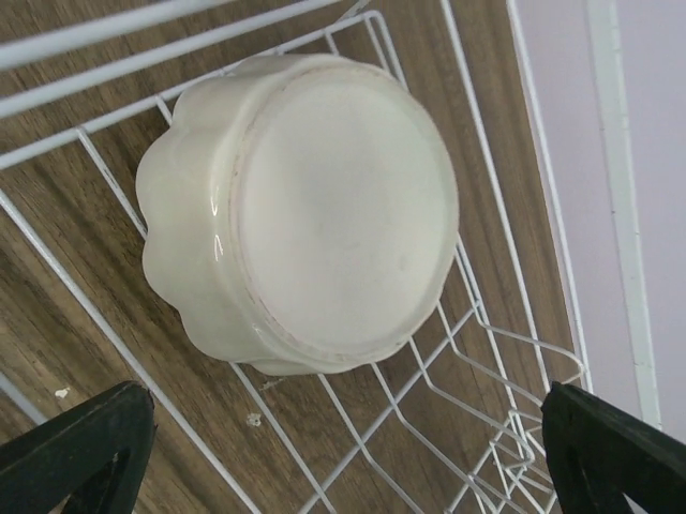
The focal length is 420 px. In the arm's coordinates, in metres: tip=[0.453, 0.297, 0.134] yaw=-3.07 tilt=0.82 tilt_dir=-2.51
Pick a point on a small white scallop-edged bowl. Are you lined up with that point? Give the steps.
Small white scallop-edged bowl: pixel (296, 190)
Where the gripper would land if it went straight down: (205, 345)
Gap right in the picture ≈ 0.019 m
Gap up in the picture ≈ 0.056 m
Picture right, in the arm's axes = (cos(yaw), sin(yaw)) = (cos(-3.07), sin(-3.07)) = (-0.997, -0.072)
Picture up, in the arm's axes = (-sin(yaw), cos(yaw)) = (0.072, -0.997)
Move = gap right * picture right + gap up * picture up = 0.019 * (-0.997, -0.072) + 0.056 * (0.072, -0.997) = (-0.015, -0.057) m
Target = tip + move = (0.453, 0.297) + (-0.015, -0.057) = (0.438, 0.240) m
Length of the move = sqrt((-0.015)^2 + (-0.057)^2) = 0.059 m
Lined up (within 0.02 m)? 0.059 >= 0.02, so no
